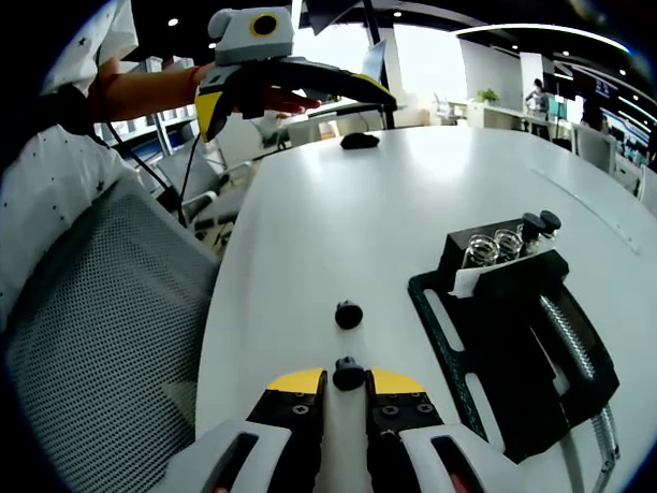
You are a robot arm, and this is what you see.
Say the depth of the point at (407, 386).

Close to 8.0 cm.

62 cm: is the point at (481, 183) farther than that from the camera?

No

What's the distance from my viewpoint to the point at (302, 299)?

Approximately 17.9 cm.

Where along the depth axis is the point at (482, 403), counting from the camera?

It's about 8.3 cm away.

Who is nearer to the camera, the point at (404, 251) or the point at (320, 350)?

Looks like the point at (320, 350).

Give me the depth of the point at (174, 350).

The depth is 15.0 cm.

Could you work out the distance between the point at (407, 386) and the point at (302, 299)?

Best guess: 11.4 cm.

